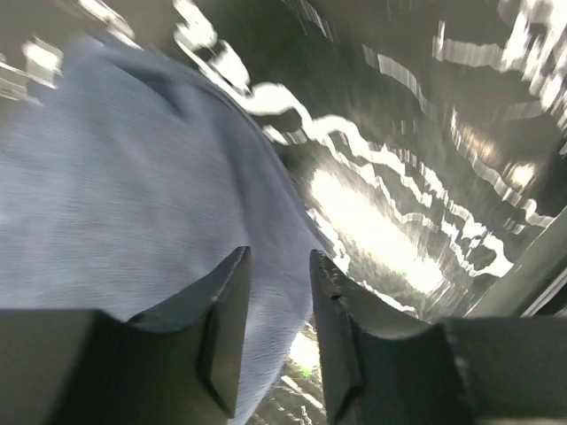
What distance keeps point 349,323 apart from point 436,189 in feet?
0.485

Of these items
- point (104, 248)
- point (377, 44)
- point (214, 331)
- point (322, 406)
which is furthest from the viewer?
point (322, 406)

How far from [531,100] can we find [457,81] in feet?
0.141

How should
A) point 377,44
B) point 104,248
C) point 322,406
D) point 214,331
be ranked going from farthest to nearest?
point 322,406, point 377,44, point 104,248, point 214,331

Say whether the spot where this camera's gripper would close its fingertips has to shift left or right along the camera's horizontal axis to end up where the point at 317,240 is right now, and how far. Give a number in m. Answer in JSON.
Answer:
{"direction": "right", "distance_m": 0.021}

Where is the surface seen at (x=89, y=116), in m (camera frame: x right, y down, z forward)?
(-0.095, -0.048, 0.166)

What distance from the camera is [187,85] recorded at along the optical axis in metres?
0.184

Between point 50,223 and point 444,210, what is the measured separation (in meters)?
0.205

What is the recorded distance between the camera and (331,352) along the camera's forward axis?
94 mm

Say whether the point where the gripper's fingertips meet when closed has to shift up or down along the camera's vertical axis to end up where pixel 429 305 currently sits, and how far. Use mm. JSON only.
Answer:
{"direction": "down", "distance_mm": 34}

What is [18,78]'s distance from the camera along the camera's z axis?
194 millimetres

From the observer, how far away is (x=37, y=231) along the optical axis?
16.2 centimetres

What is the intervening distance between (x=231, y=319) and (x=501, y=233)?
0.170 meters

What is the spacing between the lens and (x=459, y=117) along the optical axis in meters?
0.193

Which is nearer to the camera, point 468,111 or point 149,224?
point 149,224

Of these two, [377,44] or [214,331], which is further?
[377,44]

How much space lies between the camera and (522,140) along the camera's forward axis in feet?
0.634

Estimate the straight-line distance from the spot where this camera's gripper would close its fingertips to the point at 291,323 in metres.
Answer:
0.061

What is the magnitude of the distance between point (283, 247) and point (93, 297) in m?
0.099

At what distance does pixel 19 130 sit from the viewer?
0.566ft

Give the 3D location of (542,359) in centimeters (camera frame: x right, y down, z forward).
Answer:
(2.4, 1.3, 3.1)

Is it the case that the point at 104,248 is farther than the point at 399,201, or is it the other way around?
the point at 399,201

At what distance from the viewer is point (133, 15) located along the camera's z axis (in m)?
0.189

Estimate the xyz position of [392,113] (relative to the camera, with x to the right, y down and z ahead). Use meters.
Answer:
(0.060, -0.057, 0.193)

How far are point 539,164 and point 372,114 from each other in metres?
0.100

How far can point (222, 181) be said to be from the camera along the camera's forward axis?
0.182 metres

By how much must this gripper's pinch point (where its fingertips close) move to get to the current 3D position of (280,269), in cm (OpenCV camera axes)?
(-0.1, 1.1, 4.3)
